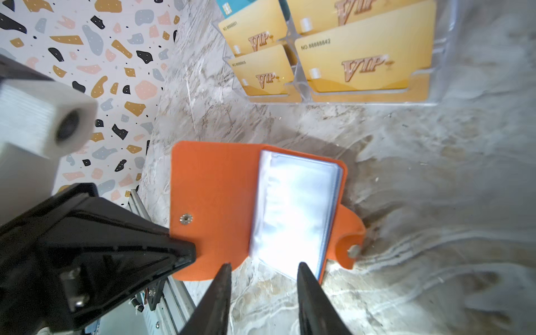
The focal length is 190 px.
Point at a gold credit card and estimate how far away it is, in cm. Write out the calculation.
Location: (367, 55)
Endpoints: (364, 20), (385, 89)
Size in pixels = √((385 − 364)² + (89 − 20)²) = 72 px
Physical size ≈ 4.4 cm
Distance from the camera = focal length × physical size ÷ size in pixels = 190 × 4.4 ÷ 72 = 11.6 cm
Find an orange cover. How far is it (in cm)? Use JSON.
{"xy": [215, 170], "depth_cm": 12.9}
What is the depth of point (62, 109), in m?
0.088
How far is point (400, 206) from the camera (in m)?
0.124
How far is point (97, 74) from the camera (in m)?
0.524
